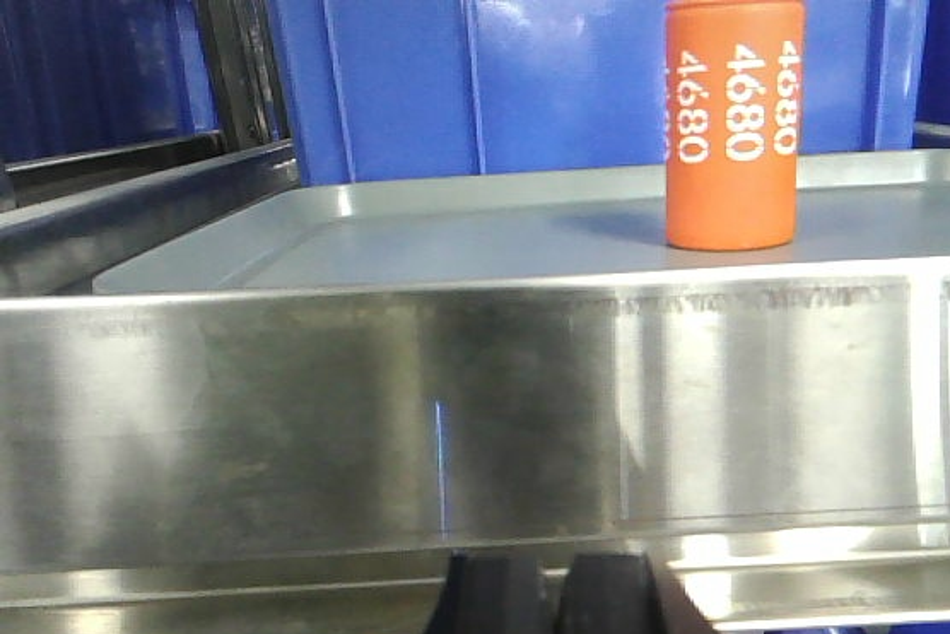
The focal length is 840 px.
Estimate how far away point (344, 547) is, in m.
0.22
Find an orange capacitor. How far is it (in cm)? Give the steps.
Location: (733, 123)
Edge pixels: (668, 125), (800, 125)
Span in the image = 800 - 668 = 132 px
Physical span ≈ 4.4 cm
Depth = focal length × physical span / span in the image = 840 × 4.4 / 132 = 28.0 cm
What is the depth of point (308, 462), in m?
0.21
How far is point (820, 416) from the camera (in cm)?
21.9
